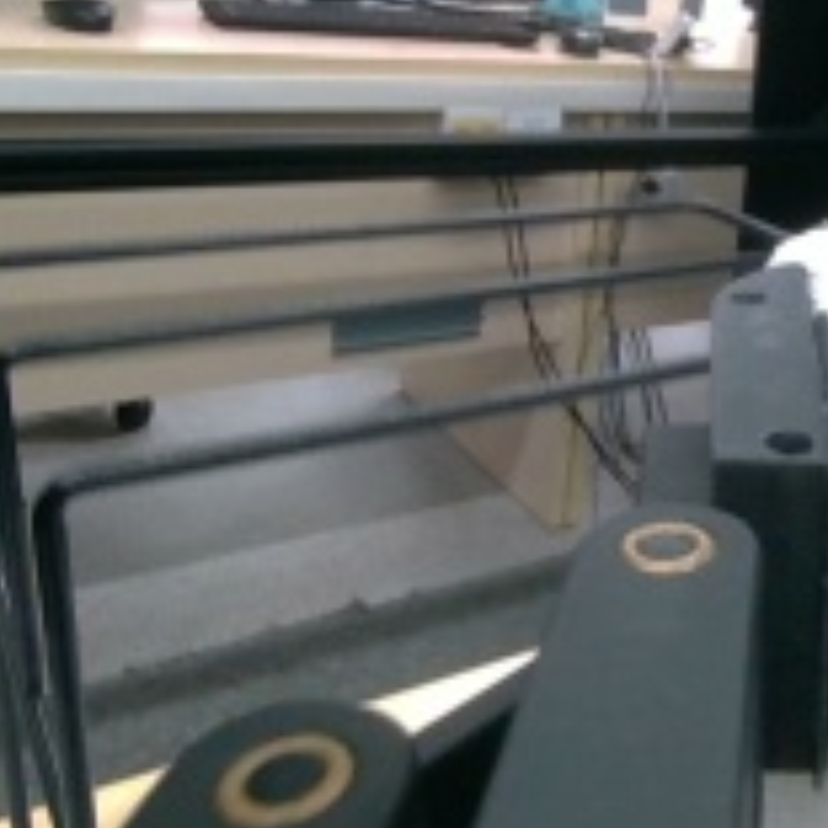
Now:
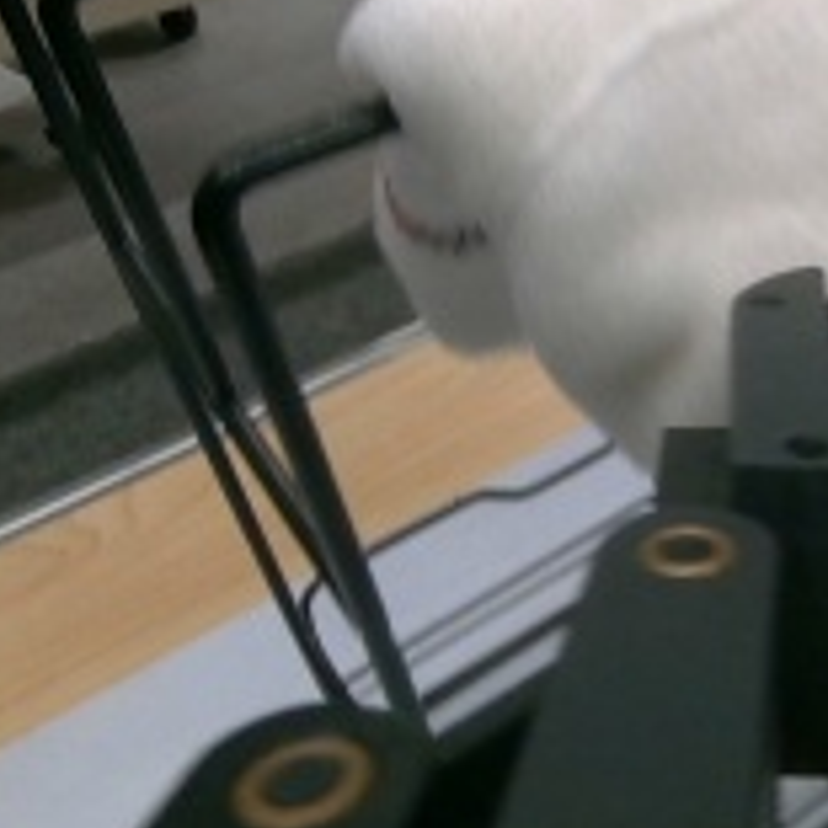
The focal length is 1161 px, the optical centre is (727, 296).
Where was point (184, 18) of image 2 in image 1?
[139, 410]
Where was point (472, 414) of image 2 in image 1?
hidden
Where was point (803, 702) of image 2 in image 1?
on the gripper
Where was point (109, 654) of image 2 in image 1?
out of view
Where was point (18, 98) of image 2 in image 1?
out of view
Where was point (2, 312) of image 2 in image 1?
out of view
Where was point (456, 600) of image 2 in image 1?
out of view
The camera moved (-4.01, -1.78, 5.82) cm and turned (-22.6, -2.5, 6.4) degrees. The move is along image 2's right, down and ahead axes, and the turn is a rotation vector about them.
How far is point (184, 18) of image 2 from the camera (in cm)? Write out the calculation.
Same point in image 1: (139, 410)
Lens distortion: small
With the camera's turn undone = (139, 410) rotated by (22.6, 2.5, -6.4) degrees = (176, 9)
Shift in y = 9 − 18 = -9 px, too small to triangulate
Estimated depth ≈ 175.7 cm
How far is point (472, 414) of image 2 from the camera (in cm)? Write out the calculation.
Same point in image 1: hidden, so can't triangulate
Estimated depth ≈ 46.0 cm
